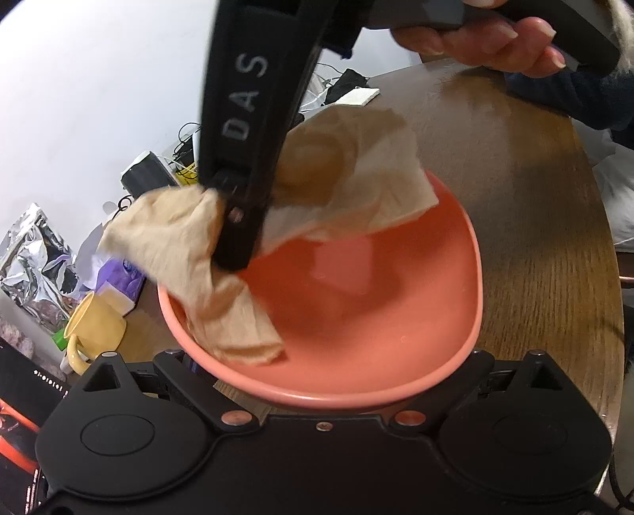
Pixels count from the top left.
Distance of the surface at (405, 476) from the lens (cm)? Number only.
4.3
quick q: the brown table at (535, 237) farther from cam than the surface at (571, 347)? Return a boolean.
true
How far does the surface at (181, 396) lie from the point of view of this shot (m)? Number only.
0.067
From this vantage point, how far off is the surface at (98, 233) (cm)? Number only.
42.1
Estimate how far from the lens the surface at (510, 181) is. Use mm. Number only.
209
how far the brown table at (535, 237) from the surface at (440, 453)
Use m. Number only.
0.174
